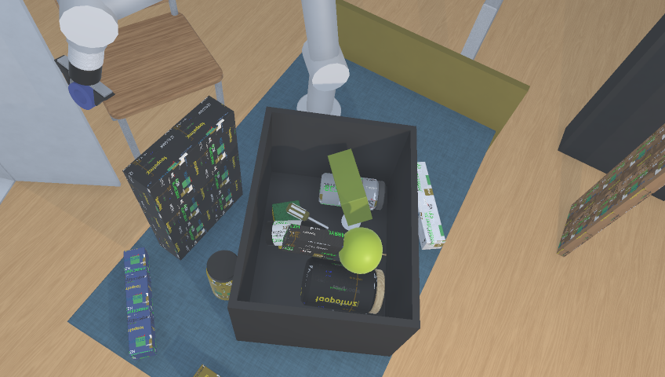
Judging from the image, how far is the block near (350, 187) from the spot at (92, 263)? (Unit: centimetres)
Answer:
Roughly 138.1 cm in a straight line.
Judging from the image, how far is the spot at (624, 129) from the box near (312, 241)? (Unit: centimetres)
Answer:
Roughly 193.0 cm in a straight line.
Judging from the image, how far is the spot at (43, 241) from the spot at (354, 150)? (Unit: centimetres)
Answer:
Roughly 149.9 cm in a straight line.
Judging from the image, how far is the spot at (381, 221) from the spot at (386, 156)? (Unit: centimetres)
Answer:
Roughly 15.3 cm in a straight line.
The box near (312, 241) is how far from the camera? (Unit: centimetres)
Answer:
78.3 cm.
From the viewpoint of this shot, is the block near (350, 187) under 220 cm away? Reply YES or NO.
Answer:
YES
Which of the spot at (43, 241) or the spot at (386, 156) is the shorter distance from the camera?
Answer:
Closer: the spot at (386, 156)
